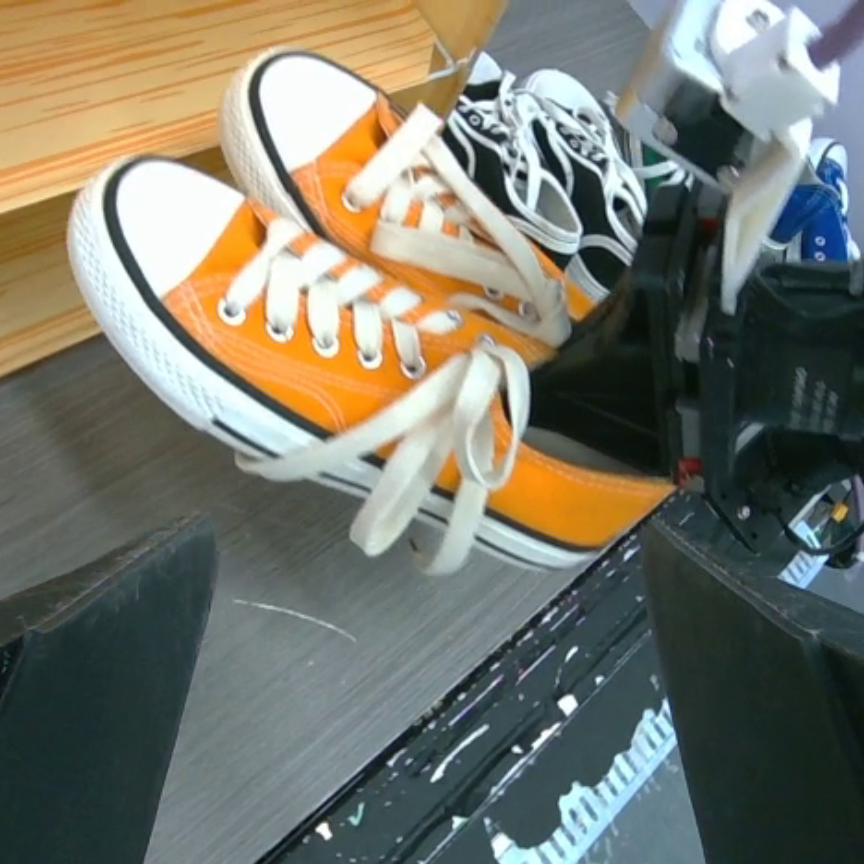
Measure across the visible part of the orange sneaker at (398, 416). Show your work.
True size ≈ 23.2 cm
Edges: (77, 198), (595, 549)
Apparent size = √((595 - 77)² + (549 - 198)²) = 626 px
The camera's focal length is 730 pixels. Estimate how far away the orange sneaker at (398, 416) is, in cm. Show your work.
Depth = focal length × true size / apparent size = 730 × 23.2 / 626 = 27.1 cm
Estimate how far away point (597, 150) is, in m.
0.58
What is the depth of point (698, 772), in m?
0.12
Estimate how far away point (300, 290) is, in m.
0.26
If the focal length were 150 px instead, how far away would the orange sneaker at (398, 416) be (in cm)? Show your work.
Depth = focal length × true size / apparent size = 150 × 23.2 / 626 = 5.6 cm
